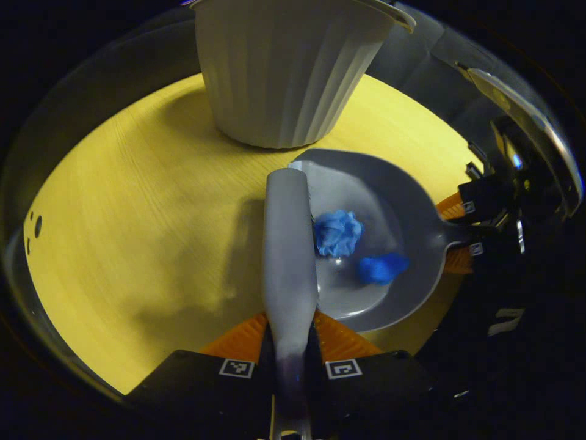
The depth at the point at (437, 124) is 368 mm.
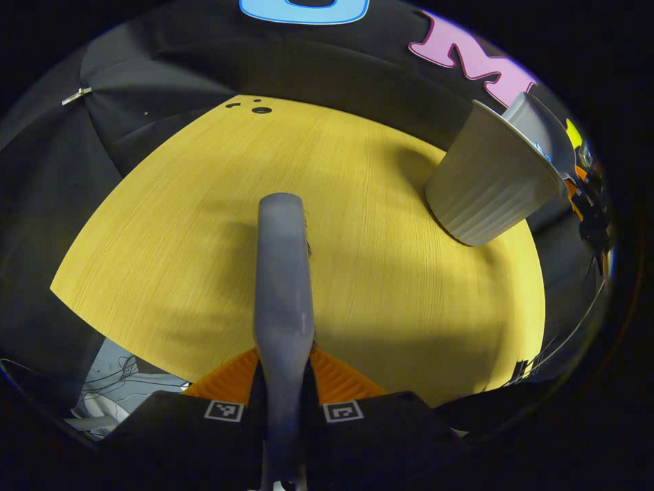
The depth at the point at (441, 216) is 364 mm.
